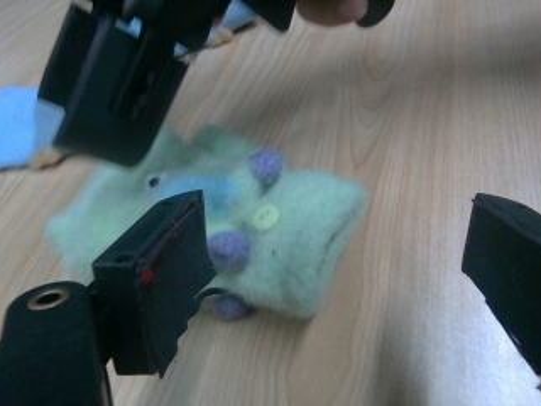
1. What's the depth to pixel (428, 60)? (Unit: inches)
9.2 inches
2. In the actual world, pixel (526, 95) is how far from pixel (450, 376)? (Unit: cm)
16.7 centimeters
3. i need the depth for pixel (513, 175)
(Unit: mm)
169 millimeters
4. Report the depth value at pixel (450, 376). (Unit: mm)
124 millimeters
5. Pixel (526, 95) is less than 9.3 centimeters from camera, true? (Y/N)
N
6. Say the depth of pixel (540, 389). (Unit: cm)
11.4 centimeters
